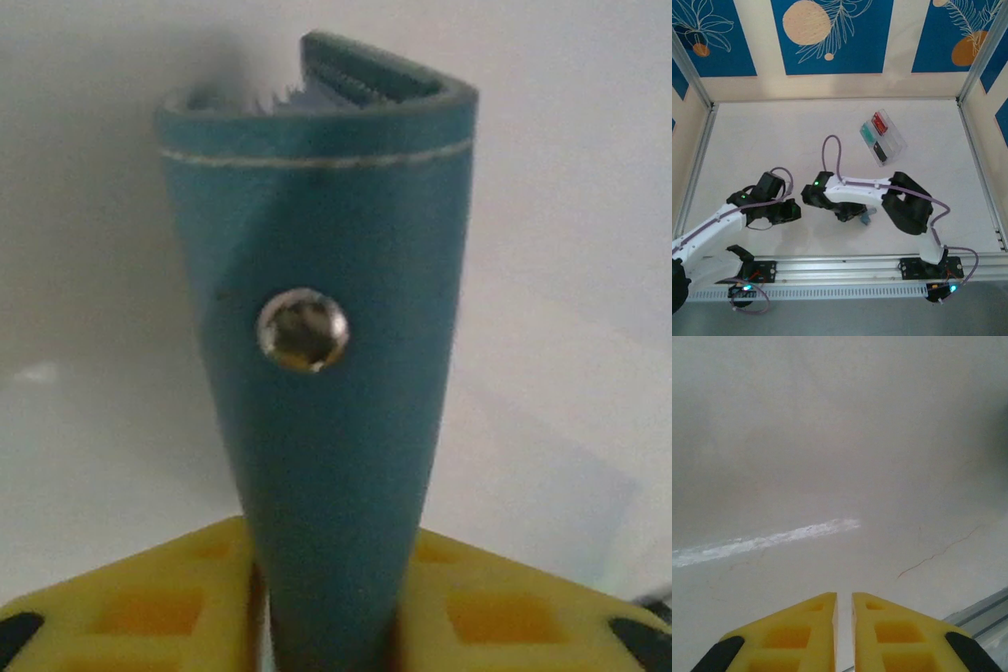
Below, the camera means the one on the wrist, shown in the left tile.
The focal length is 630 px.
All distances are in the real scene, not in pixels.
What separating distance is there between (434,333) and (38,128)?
7.5cm

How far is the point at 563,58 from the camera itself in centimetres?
15.3

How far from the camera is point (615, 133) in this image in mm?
175

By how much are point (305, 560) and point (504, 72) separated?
12.4 centimetres

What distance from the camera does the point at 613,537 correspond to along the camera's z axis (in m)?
0.292

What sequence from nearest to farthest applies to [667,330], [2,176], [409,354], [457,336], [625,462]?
[409,354] < [2,176] < [457,336] < [667,330] < [625,462]

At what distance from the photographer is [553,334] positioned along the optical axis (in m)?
0.197

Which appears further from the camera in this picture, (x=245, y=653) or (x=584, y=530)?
(x=584, y=530)

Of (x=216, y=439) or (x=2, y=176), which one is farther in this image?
(x=216, y=439)

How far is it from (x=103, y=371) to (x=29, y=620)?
0.200 feet

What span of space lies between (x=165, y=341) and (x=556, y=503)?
0.182 metres

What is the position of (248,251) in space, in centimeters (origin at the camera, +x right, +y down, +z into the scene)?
(-0.7, -0.7, 5.0)

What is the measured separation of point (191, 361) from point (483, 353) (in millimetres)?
89

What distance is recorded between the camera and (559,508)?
248 mm

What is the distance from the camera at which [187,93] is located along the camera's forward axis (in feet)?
0.349

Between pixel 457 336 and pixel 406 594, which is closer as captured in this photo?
pixel 406 594

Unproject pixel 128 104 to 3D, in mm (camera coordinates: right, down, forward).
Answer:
(-34, -38, 102)

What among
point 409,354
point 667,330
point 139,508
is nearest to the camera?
point 409,354

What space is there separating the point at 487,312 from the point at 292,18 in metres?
0.095

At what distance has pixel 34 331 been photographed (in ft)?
0.354

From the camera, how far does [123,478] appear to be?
0.427 ft

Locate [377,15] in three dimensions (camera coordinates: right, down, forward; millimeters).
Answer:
(8, -62, 121)

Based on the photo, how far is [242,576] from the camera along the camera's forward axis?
0.074m
